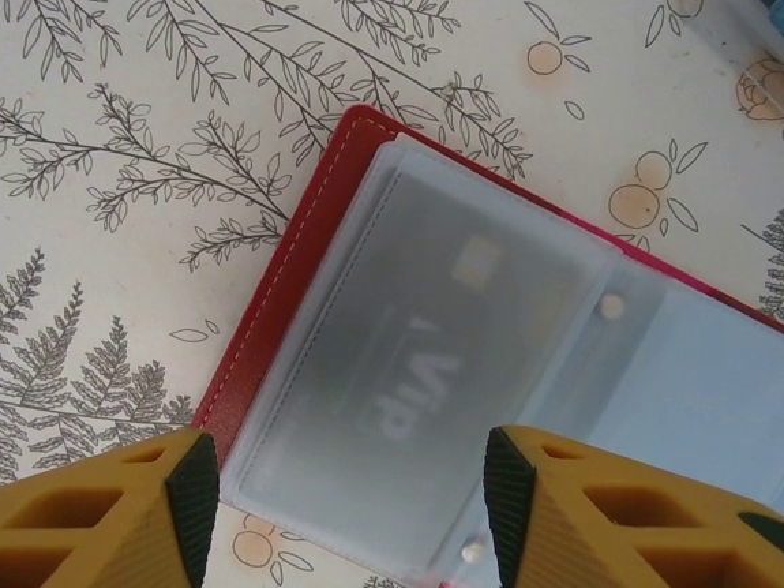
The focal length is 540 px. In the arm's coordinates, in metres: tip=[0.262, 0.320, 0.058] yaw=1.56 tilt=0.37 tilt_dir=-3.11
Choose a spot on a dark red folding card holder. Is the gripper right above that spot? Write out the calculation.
Dark red folding card holder: pixel (277, 309)
Where the gripper would land: (354, 389)
Error right in the picture ~ -0.018 m
Error up in the picture ~ 0.019 m
Picture right, in the arm's axes = (cos(yaw), sin(yaw)) = (cos(1.56), sin(1.56)) = (0.011, 1.000)
Picture up, in the arm's axes = (-sin(yaw), cos(yaw)) = (-1.000, 0.011)
Move = error right * picture right + error up * picture up = -0.018 * (0.011, 1.000) + 0.019 * (-1.000, 0.011) = (-0.019, -0.018) m
Target = tip + move = (0.262, 0.320) + (-0.019, -0.018) = (0.243, 0.302) m
Length of the move = sqrt((-0.019)**2 + (-0.018)**2) = 0.026 m
Lined up (within 0.02 m)? 0.026 >= 0.02, so no
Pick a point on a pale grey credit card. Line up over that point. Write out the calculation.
Pale grey credit card: pixel (424, 343)
Where the gripper would land: (354, 389)
Error right in the picture ~ 0.017 m
Error up in the picture ~ 0.011 m
Picture right, in the arm's axes = (cos(yaw), sin(yaw)) = (cos(1.56), sin(1.56)) = (0.011, 1.000)
Picture up, in the arm's axes = (-sin(yaw), cos(yaw)) = (-1.000, 0.011)
Move = error right * picture right + error up * picture up = 0.017 * (0.011, 1.000) + 0.011 * (-1.000, 0.011) = (-0.011, 0.017) m
Target = tip + move = (0.262, 0.320) + (-0.011, 0.017) = (0.251, 0.337) m
Length of the move = sqrt((-0.011)**2 + 0.017**2) = 0.02025 m
Already lined up (within 0.02 m)? 0.02025 >= 0.02, so no
